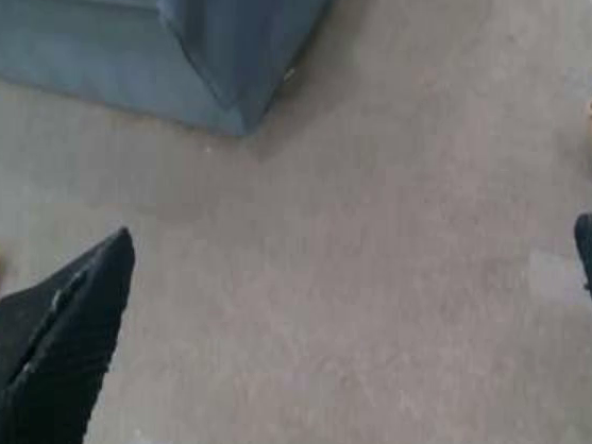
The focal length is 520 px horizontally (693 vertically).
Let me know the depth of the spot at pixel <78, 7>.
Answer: 729 millimetres.
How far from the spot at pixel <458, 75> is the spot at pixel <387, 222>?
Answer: 235 millimetres.
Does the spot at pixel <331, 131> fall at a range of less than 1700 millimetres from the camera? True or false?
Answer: True.
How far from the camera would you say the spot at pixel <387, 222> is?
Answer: 629 millimetres.
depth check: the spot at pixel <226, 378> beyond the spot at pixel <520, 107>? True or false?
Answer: False.
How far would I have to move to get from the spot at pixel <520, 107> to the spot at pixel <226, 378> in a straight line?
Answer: 464 millimetres.
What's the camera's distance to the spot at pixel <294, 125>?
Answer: 751 millimetres.
